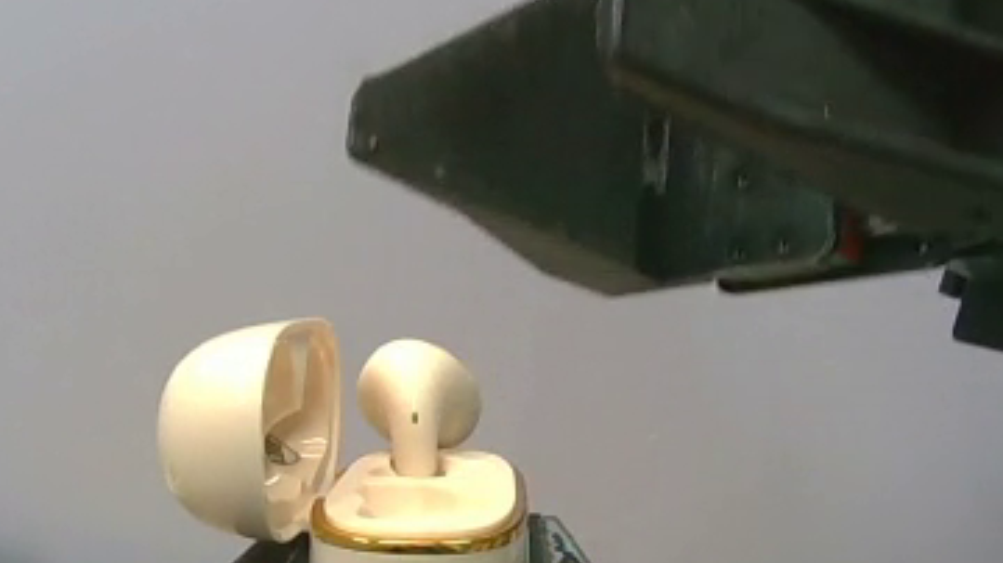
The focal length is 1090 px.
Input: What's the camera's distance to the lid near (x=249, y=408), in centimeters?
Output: 10.3 centimeters
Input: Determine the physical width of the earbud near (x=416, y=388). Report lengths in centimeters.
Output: 1.4 centimeters
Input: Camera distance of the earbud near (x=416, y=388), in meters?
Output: 0.135 meters
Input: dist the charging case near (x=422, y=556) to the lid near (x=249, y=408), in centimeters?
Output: 2.2 centimeters
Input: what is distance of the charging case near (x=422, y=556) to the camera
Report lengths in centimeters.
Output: 10.5 centimeters
